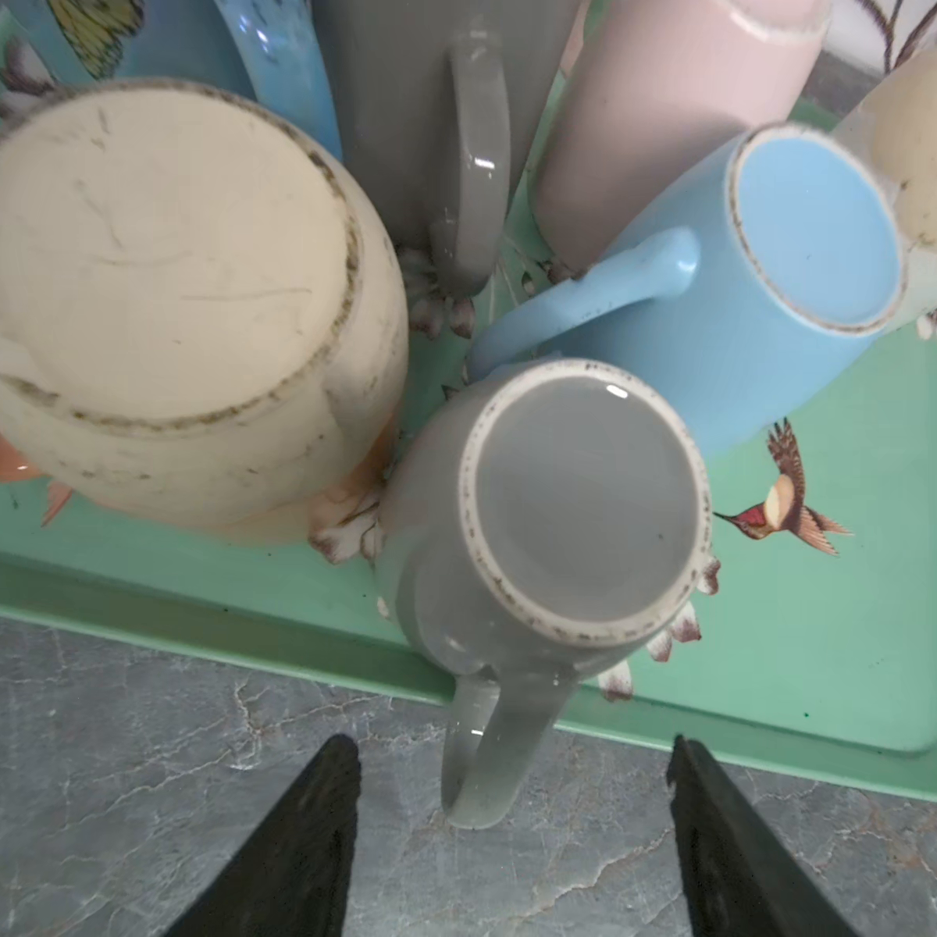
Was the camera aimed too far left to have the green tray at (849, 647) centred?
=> Yes
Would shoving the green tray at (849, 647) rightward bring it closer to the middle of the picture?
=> No
